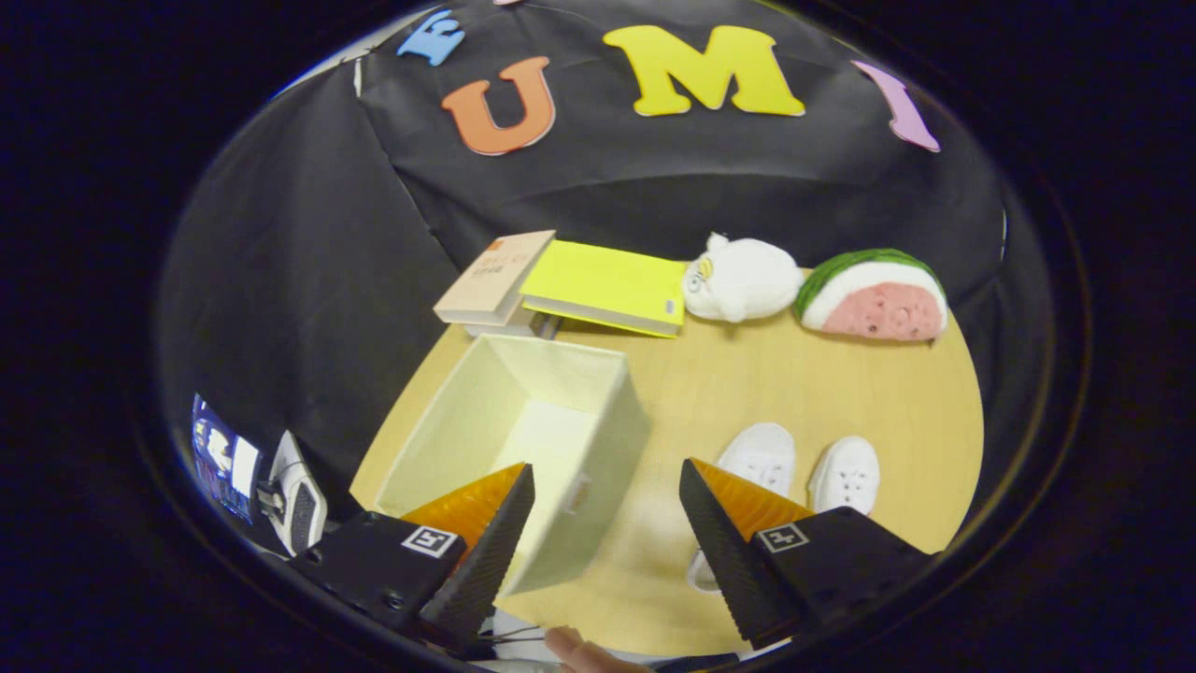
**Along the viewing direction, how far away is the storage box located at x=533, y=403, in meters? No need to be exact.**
0.42 meters

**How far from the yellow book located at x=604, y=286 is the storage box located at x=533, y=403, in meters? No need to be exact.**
0.23 meters

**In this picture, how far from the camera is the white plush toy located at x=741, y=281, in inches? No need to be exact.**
15 inches

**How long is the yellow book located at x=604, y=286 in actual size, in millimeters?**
246 millimeters

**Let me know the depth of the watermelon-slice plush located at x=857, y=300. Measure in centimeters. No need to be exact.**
32 centimeters

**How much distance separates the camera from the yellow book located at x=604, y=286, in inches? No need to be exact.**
18 inches

